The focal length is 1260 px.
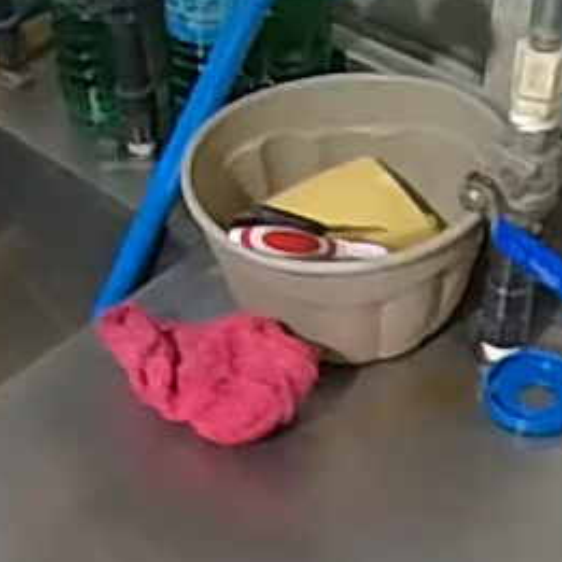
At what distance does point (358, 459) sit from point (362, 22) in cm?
39.8

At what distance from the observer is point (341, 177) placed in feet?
2.589

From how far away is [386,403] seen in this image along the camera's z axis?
0.732 m

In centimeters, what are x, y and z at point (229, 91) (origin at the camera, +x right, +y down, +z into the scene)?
(-3.2, -11.4, 77.1)

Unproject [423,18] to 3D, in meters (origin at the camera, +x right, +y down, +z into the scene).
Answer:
(0.103, -0.190, 0.941)

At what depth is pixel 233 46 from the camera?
2.404 ft

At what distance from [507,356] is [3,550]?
0.988ft

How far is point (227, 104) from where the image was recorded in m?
0.762

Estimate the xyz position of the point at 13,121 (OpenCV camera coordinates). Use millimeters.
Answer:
(-211, -126, 1000)

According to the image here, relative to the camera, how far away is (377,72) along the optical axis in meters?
0.803

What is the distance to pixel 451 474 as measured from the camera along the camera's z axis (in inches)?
27.55

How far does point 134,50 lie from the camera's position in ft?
2.821

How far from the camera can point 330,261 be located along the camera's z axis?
0.684 meters

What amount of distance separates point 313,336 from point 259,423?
0.060 metres

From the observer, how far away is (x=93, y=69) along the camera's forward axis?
35.83 inches

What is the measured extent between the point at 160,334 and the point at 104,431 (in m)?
0.065
